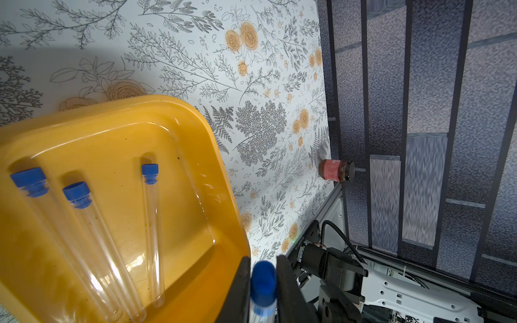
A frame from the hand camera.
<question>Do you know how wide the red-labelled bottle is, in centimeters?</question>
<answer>5.4 centimeters</answer>
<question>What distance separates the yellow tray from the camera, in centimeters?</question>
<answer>17.1 centimeters</answer>
